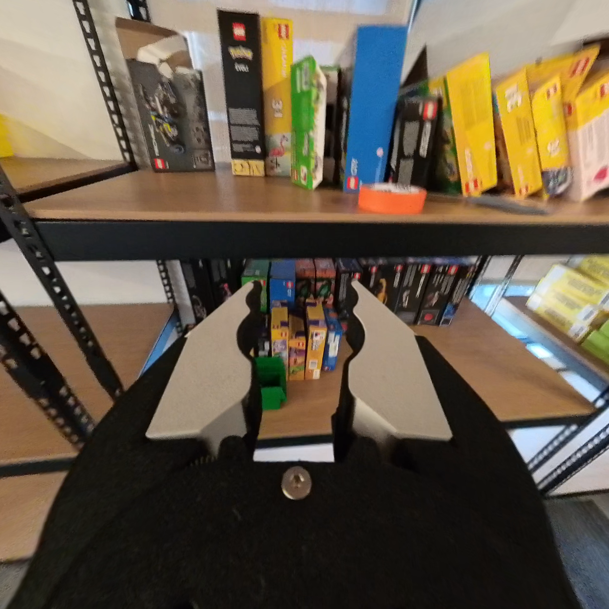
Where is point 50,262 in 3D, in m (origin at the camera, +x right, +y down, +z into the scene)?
(-0.333, -0.055, 0.336)

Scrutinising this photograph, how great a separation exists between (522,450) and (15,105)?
6.472ft

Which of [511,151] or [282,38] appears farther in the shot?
[282,38]

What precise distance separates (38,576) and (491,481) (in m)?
0.084

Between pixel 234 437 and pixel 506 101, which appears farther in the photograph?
pixel 506 101

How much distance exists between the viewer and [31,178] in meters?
0.478

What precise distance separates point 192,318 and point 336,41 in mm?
1068

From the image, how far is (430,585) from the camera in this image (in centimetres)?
3.9

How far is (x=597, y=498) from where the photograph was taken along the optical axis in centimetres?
111.0

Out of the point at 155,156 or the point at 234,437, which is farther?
the point at 155,156

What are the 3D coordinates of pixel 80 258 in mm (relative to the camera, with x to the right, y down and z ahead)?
(-297, -60, 339)

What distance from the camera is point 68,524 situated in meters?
0.048

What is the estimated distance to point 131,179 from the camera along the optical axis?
511 mm

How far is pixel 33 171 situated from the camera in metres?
0.549

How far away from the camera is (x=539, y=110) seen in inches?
15.92

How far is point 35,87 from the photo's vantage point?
0.674 meters

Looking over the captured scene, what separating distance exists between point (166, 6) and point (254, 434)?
3.437 feet

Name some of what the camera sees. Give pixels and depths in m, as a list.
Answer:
- orange tape roll (392, 197): 0.347 m
- wooden shelf (197, 201): 0.374 m
- green bin (271, 379): 0.729 m
- tall blue box (372, 108): 0.418 m
